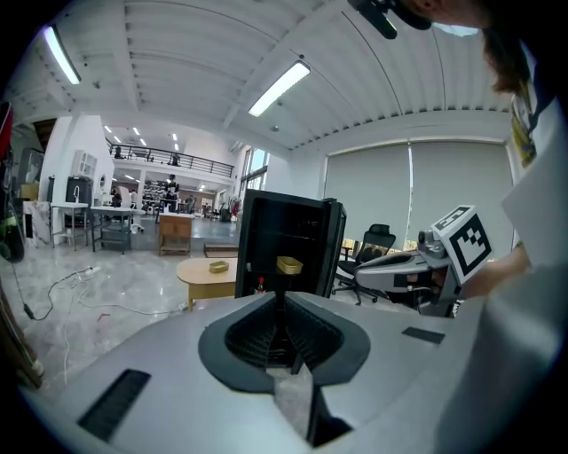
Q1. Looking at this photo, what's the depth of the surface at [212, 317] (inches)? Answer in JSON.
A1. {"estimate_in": 2.6}

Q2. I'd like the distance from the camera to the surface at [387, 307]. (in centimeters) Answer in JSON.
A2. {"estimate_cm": 134.3}

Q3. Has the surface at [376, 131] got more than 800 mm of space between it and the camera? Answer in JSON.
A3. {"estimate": true}

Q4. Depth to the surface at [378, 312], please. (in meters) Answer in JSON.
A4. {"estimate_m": 0.063}

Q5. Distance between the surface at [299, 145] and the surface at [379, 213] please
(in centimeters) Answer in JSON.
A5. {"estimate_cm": 246.7}

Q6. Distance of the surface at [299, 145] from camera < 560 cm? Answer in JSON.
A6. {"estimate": true}

